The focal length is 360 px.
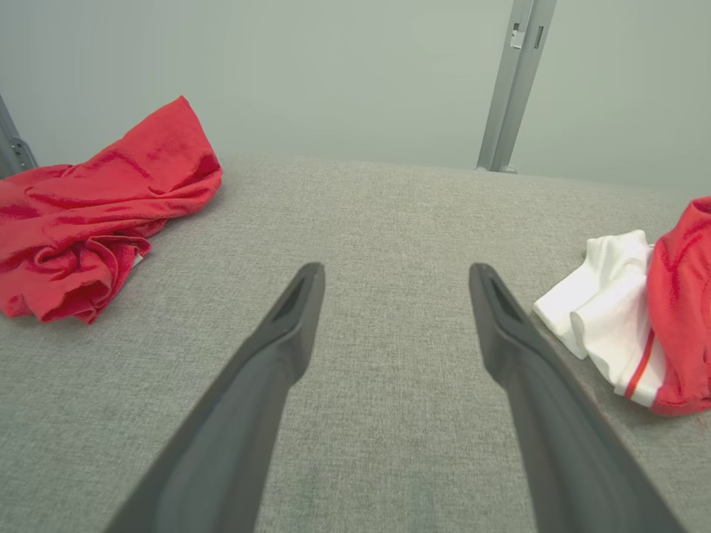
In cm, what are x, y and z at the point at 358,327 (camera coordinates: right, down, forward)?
(0.2, 3.7, 22.2)

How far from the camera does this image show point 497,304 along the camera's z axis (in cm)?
8.7

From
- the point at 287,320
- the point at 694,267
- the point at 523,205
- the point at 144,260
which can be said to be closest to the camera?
the point at 287,320

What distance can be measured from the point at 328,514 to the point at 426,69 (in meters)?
0.673

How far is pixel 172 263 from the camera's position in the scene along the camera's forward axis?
0.267m

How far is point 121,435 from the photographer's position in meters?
0.177

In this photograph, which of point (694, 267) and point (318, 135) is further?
point (318, 135)

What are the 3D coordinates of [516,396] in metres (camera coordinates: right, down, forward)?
(0.034, 0.027, 0.074)

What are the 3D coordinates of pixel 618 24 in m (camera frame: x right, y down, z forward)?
(0.445, -0.413, 0.551)

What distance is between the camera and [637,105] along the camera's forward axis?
62.7 centimetres

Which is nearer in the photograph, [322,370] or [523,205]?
[322,370]

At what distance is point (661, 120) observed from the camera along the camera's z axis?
63.8 centimetres

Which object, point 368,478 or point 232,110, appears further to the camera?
point 232,110

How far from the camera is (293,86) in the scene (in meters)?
0.668

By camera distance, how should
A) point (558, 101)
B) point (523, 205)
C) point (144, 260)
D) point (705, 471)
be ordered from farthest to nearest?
point (558, 101)
point (523, 205)
point (144, 260)
point (705, 471)

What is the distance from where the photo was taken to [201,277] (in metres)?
0.255

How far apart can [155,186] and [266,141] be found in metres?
0.484

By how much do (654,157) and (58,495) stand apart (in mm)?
968

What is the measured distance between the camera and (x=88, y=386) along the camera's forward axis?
0.196 meters

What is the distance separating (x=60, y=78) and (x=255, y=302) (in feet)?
2.537

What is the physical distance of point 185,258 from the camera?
270mm

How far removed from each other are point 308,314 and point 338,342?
0.129 m

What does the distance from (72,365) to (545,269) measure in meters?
0.306
